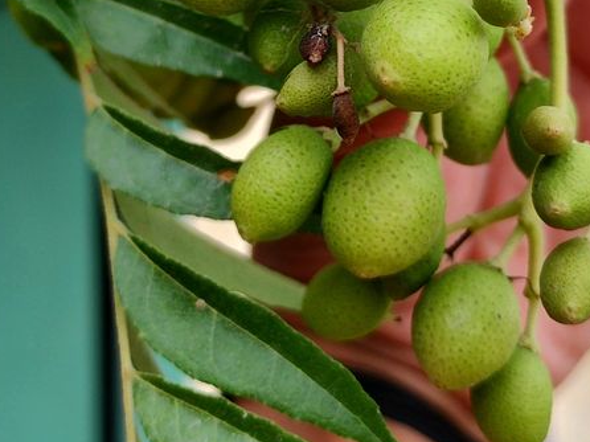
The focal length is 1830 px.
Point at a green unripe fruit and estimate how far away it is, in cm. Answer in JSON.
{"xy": [384, 208], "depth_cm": 22.4}
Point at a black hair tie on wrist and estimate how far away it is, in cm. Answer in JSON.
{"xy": [438, 432], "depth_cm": 32.5}
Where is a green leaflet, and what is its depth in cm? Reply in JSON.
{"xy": [242, 348], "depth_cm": 23.1}
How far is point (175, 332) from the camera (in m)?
0.23
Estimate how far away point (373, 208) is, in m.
0.22
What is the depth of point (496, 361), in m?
0.24
